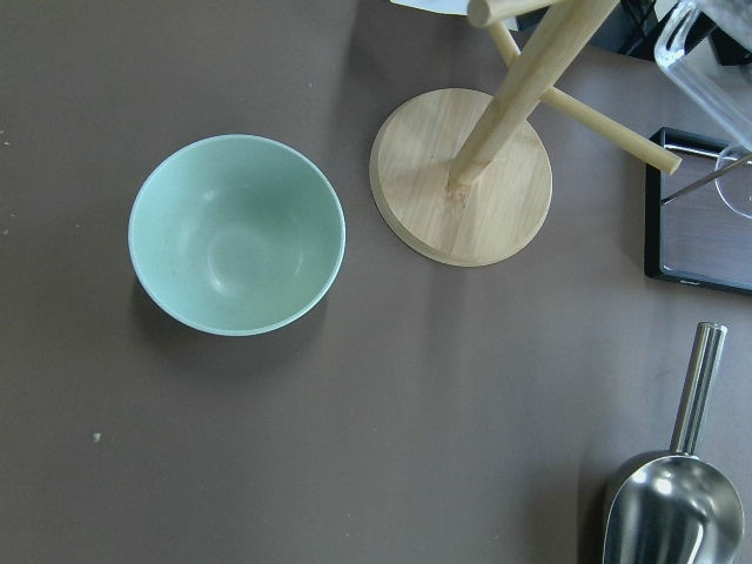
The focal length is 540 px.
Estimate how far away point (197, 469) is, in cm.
36.2
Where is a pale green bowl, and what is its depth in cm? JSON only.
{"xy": [236, 229], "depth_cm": 39.1}
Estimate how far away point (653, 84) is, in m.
0.49
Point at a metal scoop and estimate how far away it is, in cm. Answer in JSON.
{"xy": [675, 510], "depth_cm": 38.0}
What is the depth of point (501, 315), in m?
0.42
